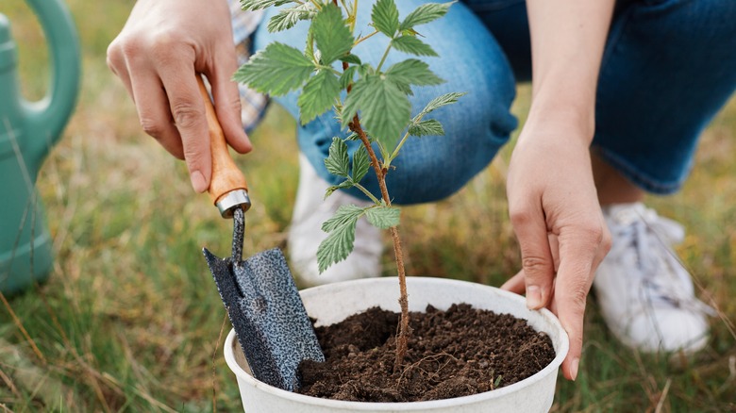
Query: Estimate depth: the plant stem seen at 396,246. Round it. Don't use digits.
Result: sixty-eight centimetres
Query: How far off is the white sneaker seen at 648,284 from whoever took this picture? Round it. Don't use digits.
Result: one hundred eight centimetres
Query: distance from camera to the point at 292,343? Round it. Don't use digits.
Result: seventy-three centimetres
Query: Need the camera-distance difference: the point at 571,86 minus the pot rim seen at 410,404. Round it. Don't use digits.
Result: seventeen centimetres
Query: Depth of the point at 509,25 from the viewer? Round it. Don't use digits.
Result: one hundred four centimetres
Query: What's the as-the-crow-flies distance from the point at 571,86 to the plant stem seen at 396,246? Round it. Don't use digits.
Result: nineteen centimetres
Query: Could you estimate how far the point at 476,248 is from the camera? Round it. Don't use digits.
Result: one hundred seventeen centimetres
